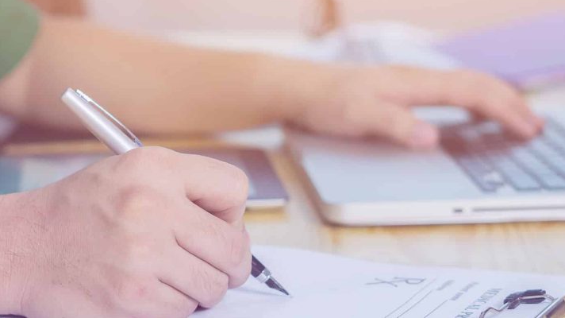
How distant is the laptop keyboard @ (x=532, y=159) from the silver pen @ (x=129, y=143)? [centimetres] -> That's roughly 26.8 centimetres.
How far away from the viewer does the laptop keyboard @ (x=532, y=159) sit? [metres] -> 0.801 metres or so.
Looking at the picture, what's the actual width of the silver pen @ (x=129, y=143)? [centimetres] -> I'd estimate 1.0 centimetres.
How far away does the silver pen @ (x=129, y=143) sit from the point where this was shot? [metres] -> Estimated at 0.643 metres.
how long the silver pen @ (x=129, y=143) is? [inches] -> 5.5 inches end to end.
